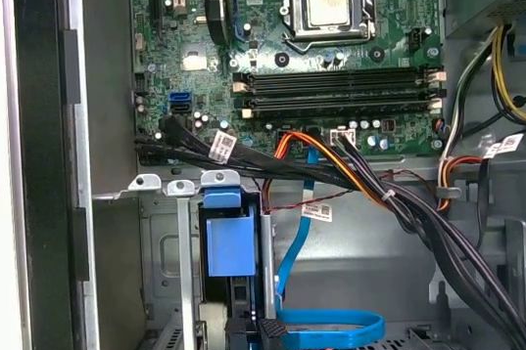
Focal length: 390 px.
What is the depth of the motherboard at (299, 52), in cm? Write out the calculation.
Physical span ≈ 24.4 cm
Edge pixels: (135, 52), (441, 52)
Span in pixels = 441 - 135 = 306 px
Distance from the camera = focal length × physical span / span in pixels = 390 × 24.4 / 306 = 31.1 cm
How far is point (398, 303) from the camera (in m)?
0.33
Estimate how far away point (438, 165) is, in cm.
31.4
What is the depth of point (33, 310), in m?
0.16
